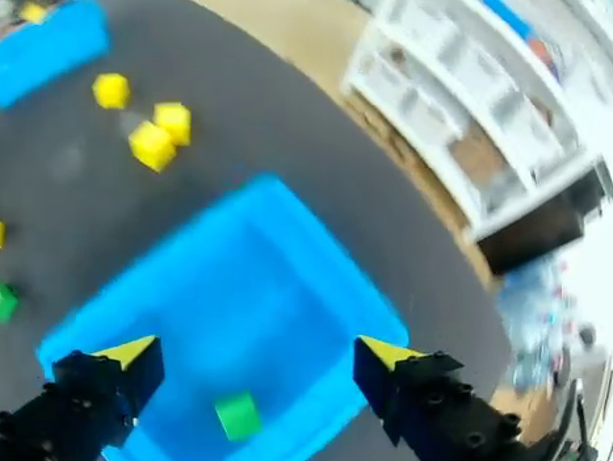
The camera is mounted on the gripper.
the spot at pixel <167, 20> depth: 0.364m.
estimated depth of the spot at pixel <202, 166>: 0.273m.
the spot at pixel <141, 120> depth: 0.272m.
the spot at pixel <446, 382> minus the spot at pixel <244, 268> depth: -0.180m.
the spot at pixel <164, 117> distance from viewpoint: 0.249m.
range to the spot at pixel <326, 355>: 0.242m.
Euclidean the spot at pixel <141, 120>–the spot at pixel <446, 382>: 0.363m.
